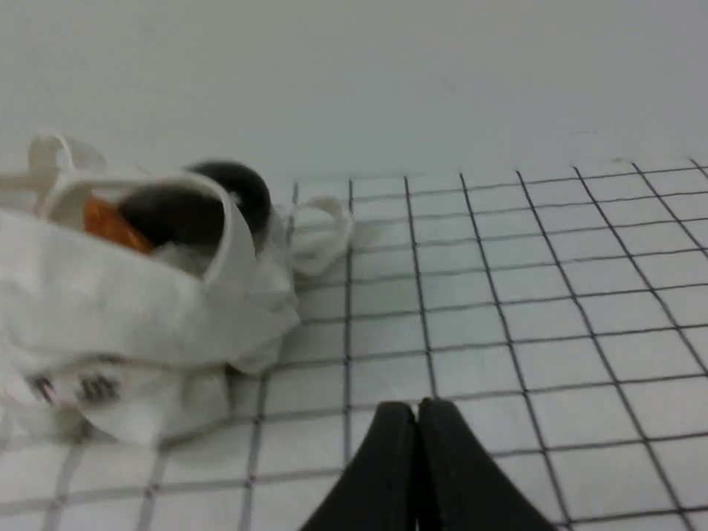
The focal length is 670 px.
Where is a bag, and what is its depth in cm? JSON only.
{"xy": [109, 332], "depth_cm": 29.1}
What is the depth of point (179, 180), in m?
0.345
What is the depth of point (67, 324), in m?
0.289
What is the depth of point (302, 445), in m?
0.342
